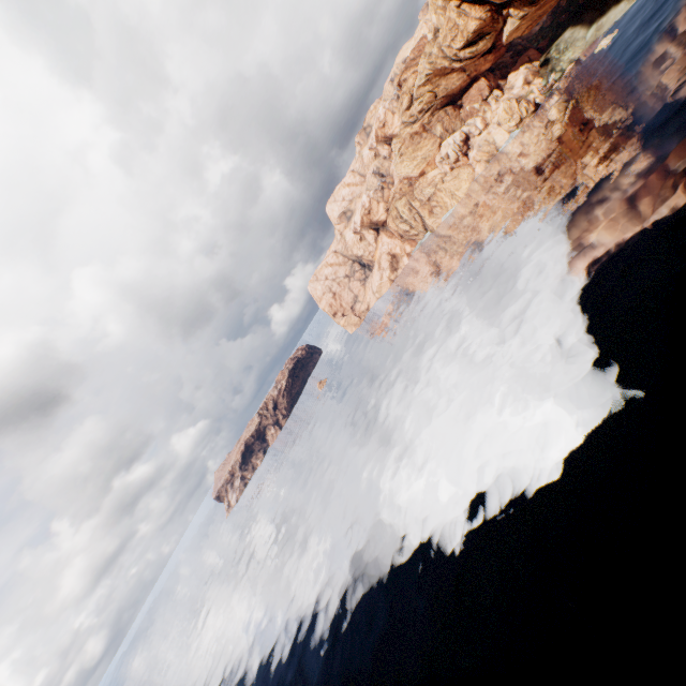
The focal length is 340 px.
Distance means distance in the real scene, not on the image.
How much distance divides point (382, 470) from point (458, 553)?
24042mm

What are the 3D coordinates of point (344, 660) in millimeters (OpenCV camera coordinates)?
(189, 37323, 40281)

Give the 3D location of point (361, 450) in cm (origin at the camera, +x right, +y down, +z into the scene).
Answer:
(382, 2193, 6981)

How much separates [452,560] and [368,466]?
96.7 feet

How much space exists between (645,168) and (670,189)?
7122 mm

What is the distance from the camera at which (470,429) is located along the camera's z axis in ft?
142

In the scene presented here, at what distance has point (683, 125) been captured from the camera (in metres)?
39.3

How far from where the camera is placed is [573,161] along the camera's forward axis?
57562 millimetres

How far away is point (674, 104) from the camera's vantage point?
4266cm

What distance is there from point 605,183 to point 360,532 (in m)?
60.8

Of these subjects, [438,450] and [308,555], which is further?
[308,555]

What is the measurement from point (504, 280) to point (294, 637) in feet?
215

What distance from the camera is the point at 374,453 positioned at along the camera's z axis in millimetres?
63781

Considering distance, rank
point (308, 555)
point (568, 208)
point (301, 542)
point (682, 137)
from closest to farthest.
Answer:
point (682, 137), point (568, 208), point (308, 555), point (301, 542)

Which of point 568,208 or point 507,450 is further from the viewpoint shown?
point 568,208

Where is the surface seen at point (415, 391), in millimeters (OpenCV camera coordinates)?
(13250, 8931, 62812)

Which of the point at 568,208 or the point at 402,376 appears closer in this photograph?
the point at 568,208

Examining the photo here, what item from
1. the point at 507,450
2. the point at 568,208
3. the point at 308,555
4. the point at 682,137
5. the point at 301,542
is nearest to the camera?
the point at 507,450

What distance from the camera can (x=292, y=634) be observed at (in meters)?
54.3

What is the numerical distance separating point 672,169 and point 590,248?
10.2 metres

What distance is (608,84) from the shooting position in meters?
62.1

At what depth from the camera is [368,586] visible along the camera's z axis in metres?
44.0

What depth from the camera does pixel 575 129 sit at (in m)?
64.1
